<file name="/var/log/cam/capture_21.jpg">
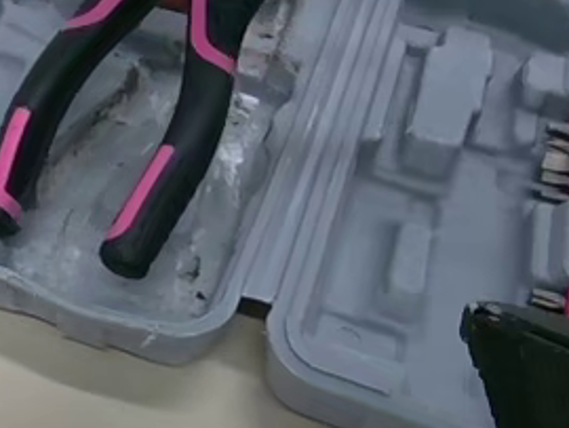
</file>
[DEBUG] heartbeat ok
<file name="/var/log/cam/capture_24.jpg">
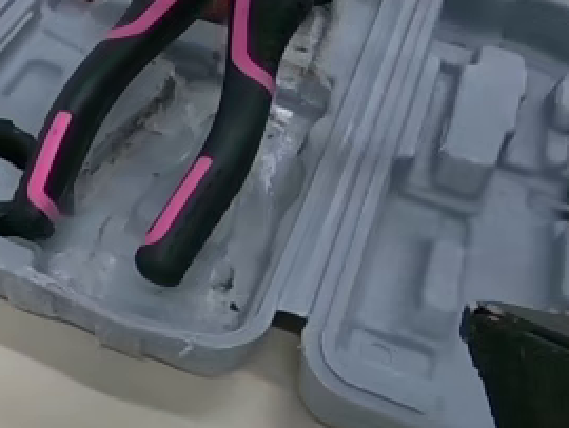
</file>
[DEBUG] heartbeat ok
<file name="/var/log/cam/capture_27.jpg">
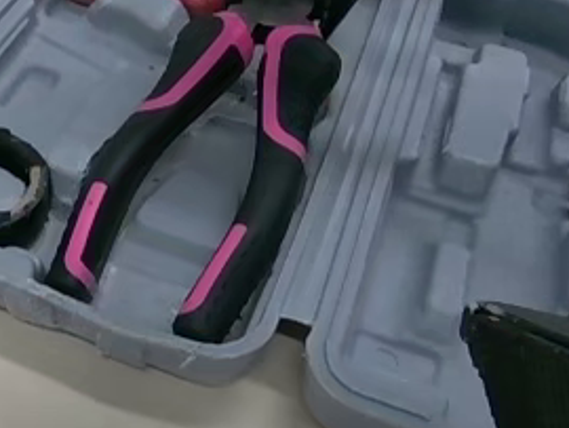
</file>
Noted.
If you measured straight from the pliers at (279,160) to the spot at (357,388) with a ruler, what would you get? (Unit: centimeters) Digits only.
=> 6
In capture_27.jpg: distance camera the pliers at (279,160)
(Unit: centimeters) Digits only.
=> 22
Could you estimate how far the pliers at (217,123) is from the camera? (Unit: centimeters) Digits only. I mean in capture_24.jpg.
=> 21
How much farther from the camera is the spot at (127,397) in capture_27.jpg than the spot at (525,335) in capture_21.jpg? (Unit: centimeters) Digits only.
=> 11
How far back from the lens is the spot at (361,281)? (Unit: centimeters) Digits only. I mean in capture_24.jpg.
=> 23
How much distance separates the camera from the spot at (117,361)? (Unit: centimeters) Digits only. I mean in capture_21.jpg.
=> 20
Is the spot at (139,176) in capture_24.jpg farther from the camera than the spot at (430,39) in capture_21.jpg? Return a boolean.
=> false
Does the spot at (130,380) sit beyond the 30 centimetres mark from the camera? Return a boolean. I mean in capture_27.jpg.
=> false
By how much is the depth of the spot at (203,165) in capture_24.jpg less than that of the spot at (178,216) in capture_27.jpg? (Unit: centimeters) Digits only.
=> 3
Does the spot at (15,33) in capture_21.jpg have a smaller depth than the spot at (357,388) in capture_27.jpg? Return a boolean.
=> false
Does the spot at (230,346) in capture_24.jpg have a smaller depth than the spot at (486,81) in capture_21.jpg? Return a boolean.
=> true
